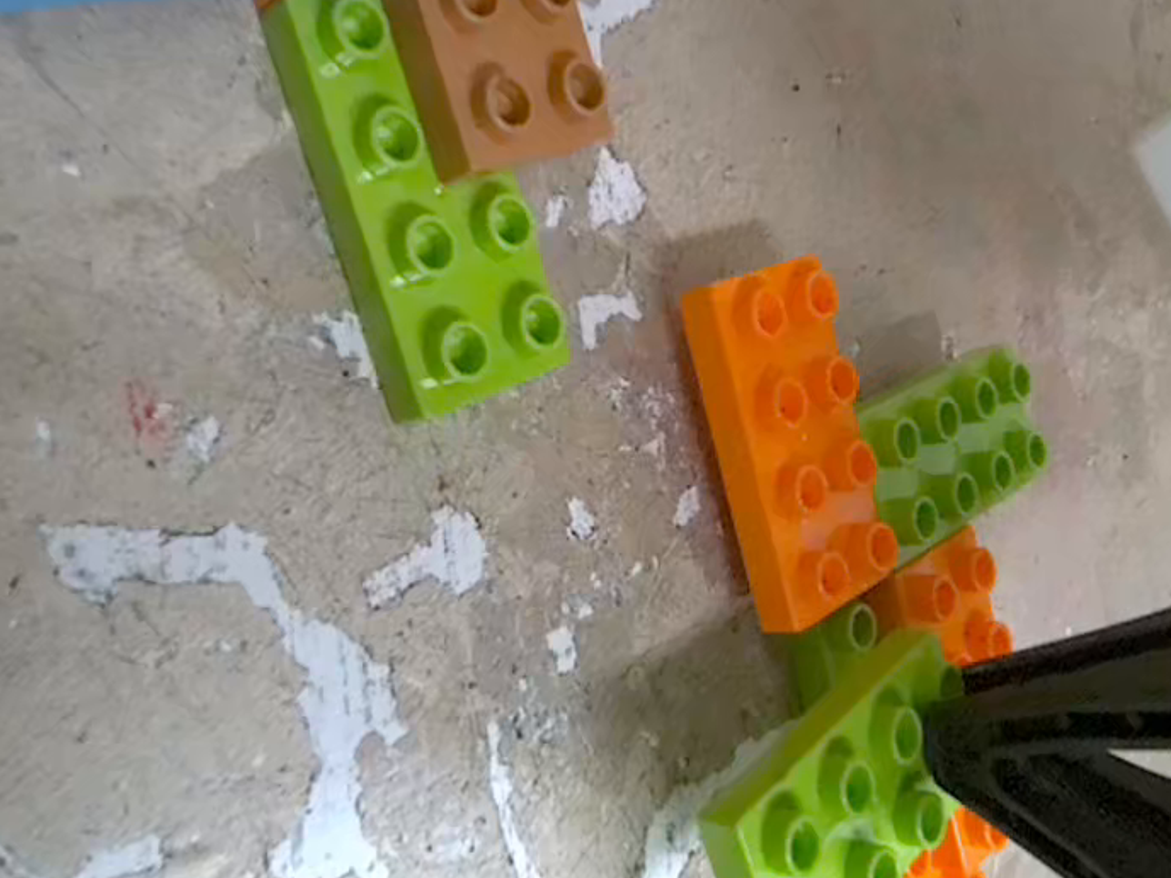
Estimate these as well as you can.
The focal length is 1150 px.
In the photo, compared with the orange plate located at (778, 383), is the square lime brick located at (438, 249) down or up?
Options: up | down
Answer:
up
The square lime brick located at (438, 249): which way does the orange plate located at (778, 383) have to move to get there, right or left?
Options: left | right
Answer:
left
